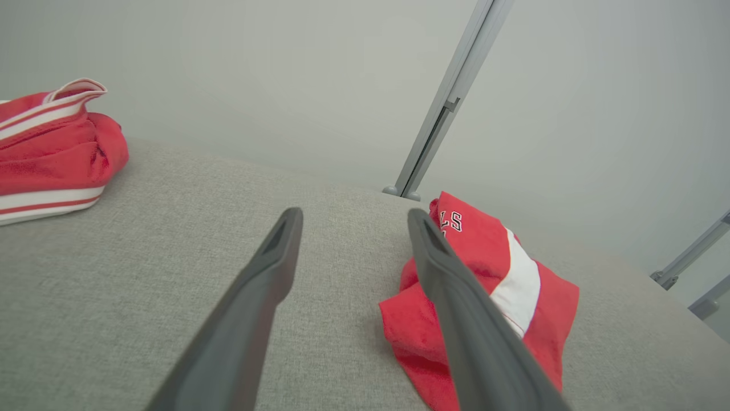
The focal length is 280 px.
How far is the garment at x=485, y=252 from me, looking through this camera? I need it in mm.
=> 217
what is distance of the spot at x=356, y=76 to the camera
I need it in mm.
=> 601
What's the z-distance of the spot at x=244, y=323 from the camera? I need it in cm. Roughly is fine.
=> 6
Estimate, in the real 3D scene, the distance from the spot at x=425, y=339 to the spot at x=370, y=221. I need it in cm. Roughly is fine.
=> 18
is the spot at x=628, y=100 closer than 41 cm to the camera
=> no
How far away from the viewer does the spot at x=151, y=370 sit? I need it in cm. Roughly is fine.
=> 15
